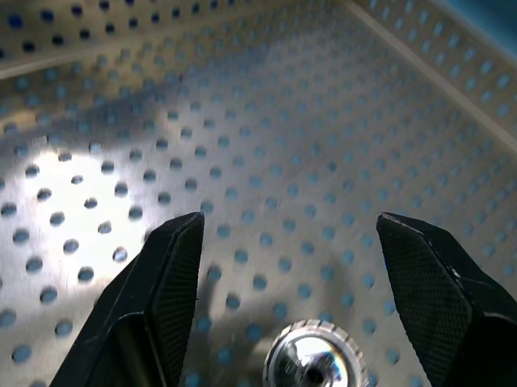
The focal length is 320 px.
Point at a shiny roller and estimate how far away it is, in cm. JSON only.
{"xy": [309, 355], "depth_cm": 12.8}
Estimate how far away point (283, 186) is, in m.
0.184
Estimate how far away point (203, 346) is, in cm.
13.3
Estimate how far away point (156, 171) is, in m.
0.173
